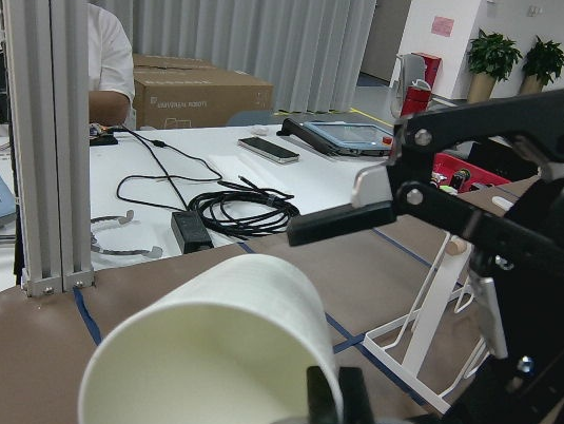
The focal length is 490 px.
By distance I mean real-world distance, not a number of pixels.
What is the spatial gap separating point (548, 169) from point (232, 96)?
3.094m

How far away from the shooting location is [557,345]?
162 millimetres

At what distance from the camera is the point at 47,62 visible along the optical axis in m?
0.436

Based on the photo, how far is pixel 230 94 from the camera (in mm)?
3127

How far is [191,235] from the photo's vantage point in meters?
0.805

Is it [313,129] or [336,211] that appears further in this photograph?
[313,129]

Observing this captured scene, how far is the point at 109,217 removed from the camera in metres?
0.852

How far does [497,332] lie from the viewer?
0.540ft

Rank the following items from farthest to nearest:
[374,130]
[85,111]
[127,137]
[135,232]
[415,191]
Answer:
[374,130] → [127,137] → [135,232] → [85,111] → [415,191]

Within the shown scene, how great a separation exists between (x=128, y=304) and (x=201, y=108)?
2.616 meters

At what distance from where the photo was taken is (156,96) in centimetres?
282.2

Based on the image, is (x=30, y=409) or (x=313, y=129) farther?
(x=313, y=129)

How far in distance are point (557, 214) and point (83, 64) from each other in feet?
1.387

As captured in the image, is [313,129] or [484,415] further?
[313,129]

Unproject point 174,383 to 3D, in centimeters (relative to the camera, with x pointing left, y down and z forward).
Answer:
(4.5, 7.1, 20.5)

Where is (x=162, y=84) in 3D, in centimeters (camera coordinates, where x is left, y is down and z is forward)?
(67.6, -72.3, 283.2)

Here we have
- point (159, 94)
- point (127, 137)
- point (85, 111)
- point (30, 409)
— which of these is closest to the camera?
point (30, 409)

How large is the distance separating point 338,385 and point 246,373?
85 millimetres

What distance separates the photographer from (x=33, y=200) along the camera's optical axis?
0.483 meters

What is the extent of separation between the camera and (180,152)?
120.7cm

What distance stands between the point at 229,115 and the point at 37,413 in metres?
2.889

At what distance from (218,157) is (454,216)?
1087 millimetres

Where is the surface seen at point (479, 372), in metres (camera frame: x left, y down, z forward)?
(-0.075, 0.061, 0.181)
